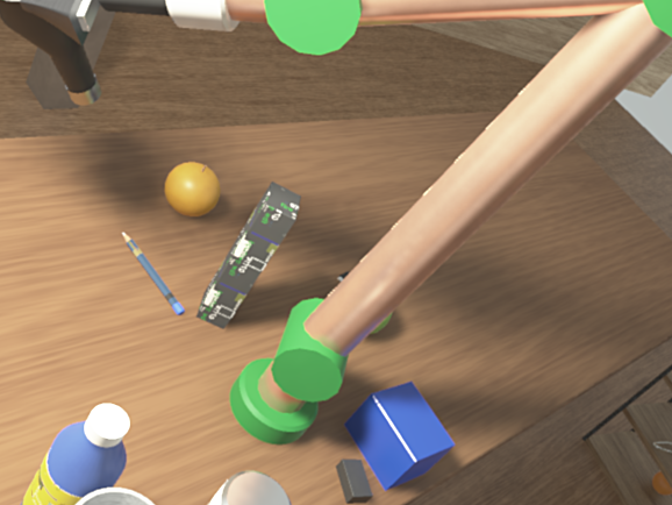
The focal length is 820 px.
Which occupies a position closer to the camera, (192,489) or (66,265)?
(192,489)

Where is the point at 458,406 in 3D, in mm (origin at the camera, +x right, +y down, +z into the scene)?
(163, 205, 1091)

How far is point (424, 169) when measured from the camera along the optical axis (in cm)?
149.7

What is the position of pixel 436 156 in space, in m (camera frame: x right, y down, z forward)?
(0.191, -0.182, 1.555)

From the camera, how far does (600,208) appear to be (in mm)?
1771

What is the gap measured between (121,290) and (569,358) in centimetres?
72.7

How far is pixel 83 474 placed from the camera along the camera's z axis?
63.0cm

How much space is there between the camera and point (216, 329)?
0.970 meters

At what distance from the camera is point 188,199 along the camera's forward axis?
104.1 centimetres

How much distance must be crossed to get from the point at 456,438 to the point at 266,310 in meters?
0.292

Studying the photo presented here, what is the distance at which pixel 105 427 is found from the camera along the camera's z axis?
0.621m

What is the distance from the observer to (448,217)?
70.5 centimetres

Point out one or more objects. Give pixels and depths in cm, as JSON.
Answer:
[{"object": "box", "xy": [249, 255], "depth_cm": 90.0}, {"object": "block", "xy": [354, 481], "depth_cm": 89.3}, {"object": "pencil", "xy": [154, 276], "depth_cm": 96.8}, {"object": "bottle", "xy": [74, 470], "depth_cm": 63.0}]

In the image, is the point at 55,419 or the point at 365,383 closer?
the point at 55,419

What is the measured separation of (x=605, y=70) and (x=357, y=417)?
503 millimetres

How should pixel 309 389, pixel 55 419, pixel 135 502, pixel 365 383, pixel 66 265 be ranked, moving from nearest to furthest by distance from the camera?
pixel 135 502 < pixel 55 419 < pixel 309 389 < pixel 66 265 < pixel 365 383

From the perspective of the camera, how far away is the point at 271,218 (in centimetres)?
86.6

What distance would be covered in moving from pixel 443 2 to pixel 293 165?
703 millimetres
